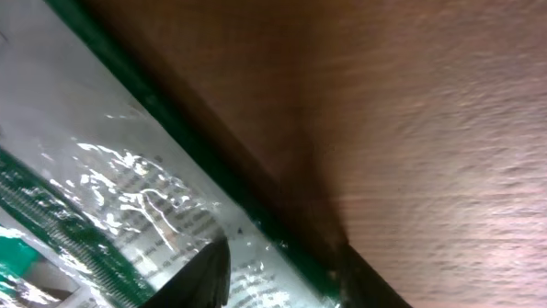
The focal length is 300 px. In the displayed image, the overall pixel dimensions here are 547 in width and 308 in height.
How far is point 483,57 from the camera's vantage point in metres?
0.066

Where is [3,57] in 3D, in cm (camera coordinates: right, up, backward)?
(-7.9, 2.8, -8.7)

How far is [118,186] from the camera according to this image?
0.095 meters

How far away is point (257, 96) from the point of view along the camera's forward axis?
8.3cm

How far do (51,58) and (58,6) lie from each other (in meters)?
0.014

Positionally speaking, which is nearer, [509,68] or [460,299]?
[509,68]

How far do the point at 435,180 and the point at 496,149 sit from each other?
0.053 feet

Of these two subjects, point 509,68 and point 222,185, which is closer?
point 509,68

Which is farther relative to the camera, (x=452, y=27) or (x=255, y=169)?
(x=255, y=169)

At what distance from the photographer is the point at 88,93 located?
0.085 meters

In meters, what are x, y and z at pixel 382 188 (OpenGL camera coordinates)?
(0.031, -0.010, -0.085)

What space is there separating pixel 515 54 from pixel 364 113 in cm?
3.5

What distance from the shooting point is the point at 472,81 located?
6.9cm

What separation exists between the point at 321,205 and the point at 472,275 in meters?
0.050

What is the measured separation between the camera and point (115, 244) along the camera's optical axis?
4.09 inches

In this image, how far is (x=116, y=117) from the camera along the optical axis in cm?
8.6

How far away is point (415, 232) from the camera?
0.088 m

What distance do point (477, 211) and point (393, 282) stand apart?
0.035 metres

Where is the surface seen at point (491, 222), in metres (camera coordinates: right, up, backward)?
(0.060, -0.019, -0.081)

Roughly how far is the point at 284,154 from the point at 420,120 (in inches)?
1.48

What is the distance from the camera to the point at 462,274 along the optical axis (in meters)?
0.090
